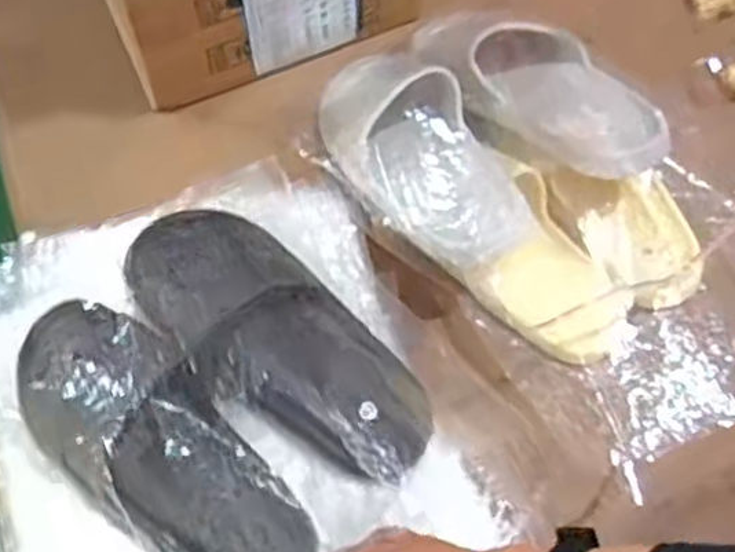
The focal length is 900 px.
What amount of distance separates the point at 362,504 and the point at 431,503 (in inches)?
1.91

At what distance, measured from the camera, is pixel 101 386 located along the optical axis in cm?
62.4

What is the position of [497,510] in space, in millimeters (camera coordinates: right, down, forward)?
(91, 164, 639)

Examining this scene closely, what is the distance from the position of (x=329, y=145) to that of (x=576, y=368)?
28.9 cm

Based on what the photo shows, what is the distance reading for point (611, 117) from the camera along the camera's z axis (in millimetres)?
696

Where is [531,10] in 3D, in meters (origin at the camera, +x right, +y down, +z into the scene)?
(0.183, -0.297, 1.012)

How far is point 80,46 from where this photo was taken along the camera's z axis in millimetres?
863

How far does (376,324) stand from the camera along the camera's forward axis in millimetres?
698

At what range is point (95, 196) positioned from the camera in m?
0.790

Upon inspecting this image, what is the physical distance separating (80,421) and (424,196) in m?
0.301

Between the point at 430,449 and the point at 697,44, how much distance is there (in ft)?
1.722

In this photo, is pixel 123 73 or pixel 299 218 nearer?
pixel 299 218

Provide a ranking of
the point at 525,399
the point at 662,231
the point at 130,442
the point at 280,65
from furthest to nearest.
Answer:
the point at 280,65
the point at 662,231
the point at 525,399
the point at 130,442

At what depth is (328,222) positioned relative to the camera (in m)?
0.734

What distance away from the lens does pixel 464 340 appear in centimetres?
73.3

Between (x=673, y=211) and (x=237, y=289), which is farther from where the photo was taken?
(x=673, y=211)

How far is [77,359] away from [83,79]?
13.05 inches

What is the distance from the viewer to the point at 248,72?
2.695 feet

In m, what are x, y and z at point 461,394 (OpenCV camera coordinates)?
(0.071, 0.089, 0.684)

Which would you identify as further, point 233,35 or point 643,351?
point 233,35

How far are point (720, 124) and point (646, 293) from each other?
15.2cm

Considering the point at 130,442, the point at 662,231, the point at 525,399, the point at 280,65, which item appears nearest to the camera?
the point at 130,442

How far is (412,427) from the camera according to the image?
65.0 cm
